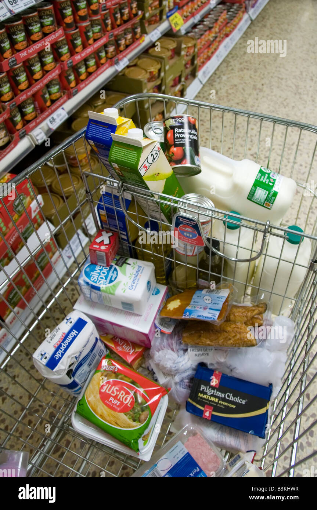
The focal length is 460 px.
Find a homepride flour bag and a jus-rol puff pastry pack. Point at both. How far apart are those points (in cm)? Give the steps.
Homepride flour bag: at (70, 353), depth ≈ 85.6 cm
Jus-rol puff pastry pack: at (122, 403), depth ≈ 87.3 cm
Difference in the image plane ≈ 13.7 cm
Depth difference = 87.3 − 85.6 = 1.7 cm
Distance = √(difference in the image plane² + depth difference²) = √(13.7² + 1.7²) = 13.8 cm
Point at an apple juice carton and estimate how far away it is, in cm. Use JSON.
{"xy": [145, 170], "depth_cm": 76.3}
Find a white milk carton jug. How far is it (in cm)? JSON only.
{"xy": [242, 186], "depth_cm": 88.2}
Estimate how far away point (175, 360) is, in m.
0.960
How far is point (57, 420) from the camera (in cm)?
100.1
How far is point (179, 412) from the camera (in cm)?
96.2
